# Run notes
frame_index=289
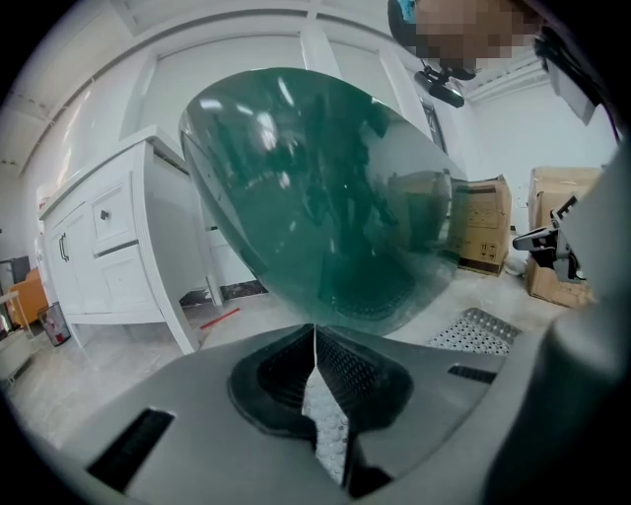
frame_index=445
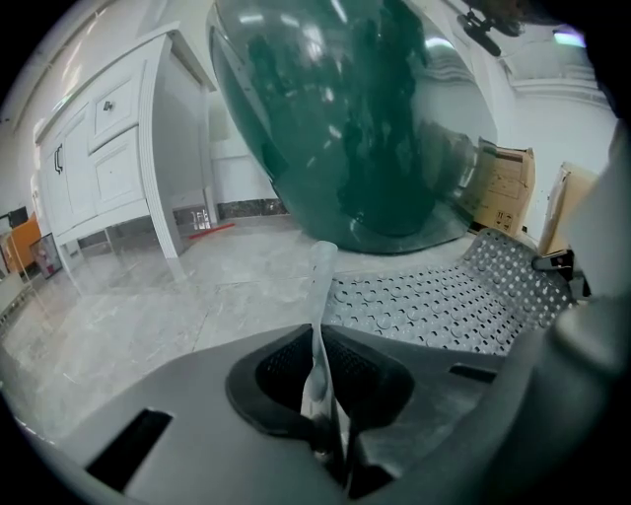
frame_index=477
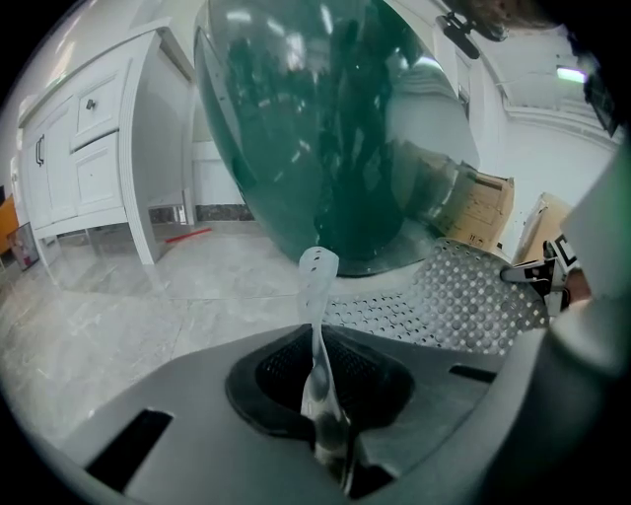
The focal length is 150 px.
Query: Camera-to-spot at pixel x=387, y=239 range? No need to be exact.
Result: 37 cm
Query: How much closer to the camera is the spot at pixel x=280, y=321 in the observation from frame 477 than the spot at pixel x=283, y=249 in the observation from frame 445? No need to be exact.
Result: 15 cm
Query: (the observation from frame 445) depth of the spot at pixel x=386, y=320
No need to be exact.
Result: 20 cm
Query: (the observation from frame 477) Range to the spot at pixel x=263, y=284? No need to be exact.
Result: 37 cm
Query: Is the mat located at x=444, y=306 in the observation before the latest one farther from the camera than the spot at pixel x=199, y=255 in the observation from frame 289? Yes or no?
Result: No
